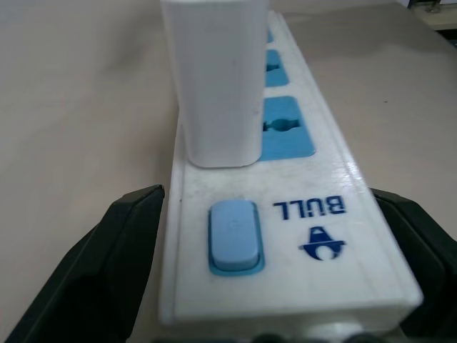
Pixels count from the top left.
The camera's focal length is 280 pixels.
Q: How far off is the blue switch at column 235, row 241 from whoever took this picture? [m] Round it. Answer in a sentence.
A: The z-distance from the camera to the blue switch at column 235, row 241 is 0.07 m.
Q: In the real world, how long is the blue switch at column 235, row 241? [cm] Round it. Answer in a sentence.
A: The physical length of the blue switch at column 235, row 241 comes to roughly 2 cm.
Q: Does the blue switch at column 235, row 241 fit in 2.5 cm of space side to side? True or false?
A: true
